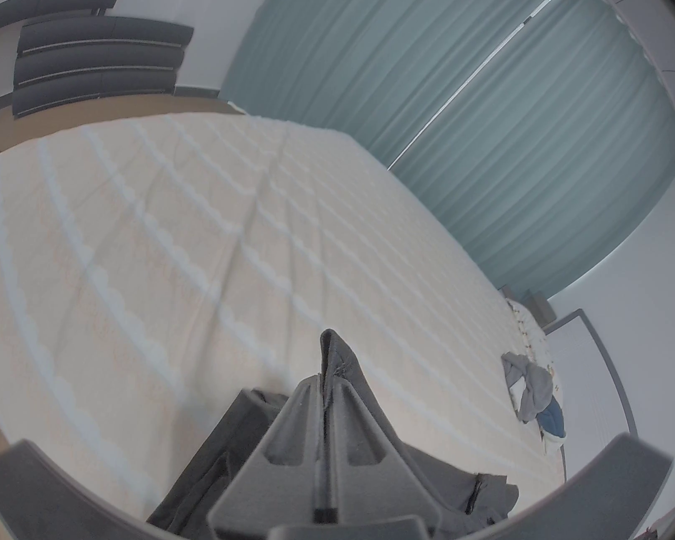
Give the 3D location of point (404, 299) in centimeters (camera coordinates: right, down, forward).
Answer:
(12.6, 5.6, 39.9)

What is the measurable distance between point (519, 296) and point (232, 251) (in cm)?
217.4

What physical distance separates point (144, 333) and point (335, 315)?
20.8cm

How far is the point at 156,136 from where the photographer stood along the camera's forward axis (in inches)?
9.55

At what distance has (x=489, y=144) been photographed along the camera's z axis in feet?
3.579

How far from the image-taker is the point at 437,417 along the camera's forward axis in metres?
0.273

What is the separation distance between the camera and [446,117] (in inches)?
43.49

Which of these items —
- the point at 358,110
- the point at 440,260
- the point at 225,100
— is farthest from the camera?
the point at 225,100

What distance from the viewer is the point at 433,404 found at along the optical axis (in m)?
0.285

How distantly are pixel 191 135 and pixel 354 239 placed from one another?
364 mm

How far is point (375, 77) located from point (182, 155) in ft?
4.716

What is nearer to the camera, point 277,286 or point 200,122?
point 277,286

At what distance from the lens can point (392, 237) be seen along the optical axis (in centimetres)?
54.5

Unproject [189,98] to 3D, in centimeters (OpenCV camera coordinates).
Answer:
(-121.8, -145.6, 126.7)

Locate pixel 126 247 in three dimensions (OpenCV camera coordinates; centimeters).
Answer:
(-19.8, -2.2, 14.9)

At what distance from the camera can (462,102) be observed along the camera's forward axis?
1.022 meters

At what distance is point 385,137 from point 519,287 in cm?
159.4

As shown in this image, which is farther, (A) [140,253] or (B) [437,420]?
(B) [437,420]

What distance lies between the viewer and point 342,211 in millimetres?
459

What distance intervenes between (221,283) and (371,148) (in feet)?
4.826

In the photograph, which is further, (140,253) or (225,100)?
(225,100)

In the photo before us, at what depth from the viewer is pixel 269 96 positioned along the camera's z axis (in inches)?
53.71

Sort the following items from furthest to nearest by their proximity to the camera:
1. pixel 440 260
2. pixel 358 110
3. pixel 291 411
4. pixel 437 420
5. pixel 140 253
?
pixel 358 110 > pixel 440 260 > pixel 437 420 > pixel 140 253 > pixel 291 411
